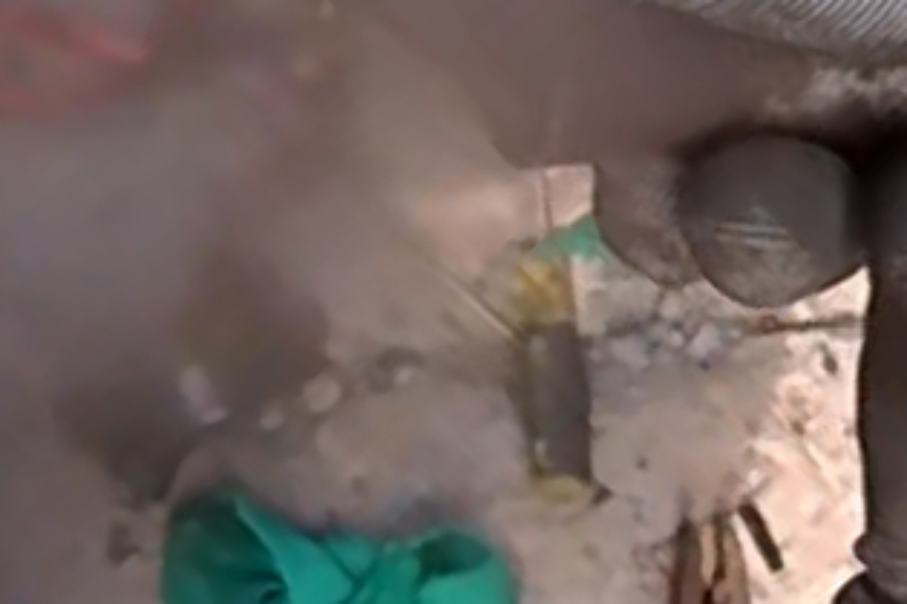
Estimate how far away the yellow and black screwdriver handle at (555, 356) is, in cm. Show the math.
Edges: (537, 244), (562, 498)
Actual size ~ 10.8 cm
Size in the image = sqrt((562 - 537)**2 + (498 - 244)**2) = 255 px
Focal length ~ 1640 px
Depth = focal length * actual size / size in the image = 1640 * 10.8 / 255 = 69.5 cm
